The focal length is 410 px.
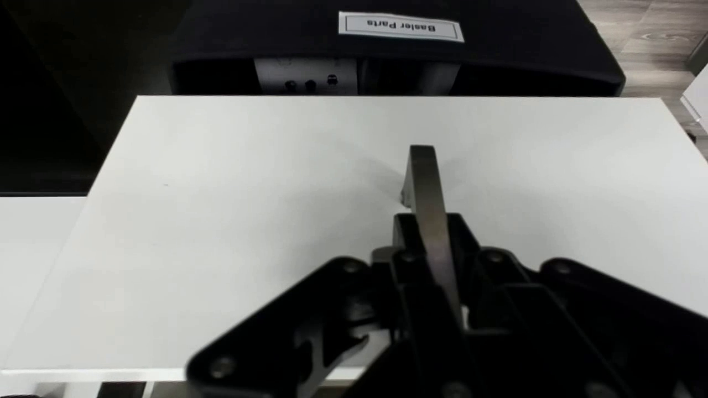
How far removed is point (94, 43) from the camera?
0.619 metres

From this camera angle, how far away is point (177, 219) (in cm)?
18.6

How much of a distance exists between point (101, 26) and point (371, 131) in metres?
0.578

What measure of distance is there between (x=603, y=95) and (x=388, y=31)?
170 mm

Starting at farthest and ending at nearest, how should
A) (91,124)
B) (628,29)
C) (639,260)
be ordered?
(628,29) → (91,124) → (639,260)

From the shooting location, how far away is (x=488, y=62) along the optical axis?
282mm

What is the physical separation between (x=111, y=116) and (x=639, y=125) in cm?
78.2

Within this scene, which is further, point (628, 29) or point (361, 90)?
point (628, 29)

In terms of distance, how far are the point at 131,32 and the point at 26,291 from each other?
46.3 centimetres

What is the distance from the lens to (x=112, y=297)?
0.160m

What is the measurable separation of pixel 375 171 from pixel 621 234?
0.117 metres

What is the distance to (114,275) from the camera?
0.546 feet

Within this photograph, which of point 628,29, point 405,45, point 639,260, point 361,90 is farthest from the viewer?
point 628,29

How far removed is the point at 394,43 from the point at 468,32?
5.9cm

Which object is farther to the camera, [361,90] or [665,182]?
[361,90]

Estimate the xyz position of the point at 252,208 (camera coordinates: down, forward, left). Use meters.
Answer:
(0.004, 0.191, 0.049)

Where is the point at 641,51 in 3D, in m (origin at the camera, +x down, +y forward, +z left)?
(-0.603, 1.647, -1.154)

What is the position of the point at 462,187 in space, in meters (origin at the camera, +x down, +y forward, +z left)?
(-0.006, 0.202, -0.053)

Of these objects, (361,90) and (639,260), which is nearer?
(639,260)

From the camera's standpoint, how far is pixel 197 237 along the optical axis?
18.0 centimetres

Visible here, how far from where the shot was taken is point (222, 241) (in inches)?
7.03

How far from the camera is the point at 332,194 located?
197 millimetres

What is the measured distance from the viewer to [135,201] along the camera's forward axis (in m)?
0.193
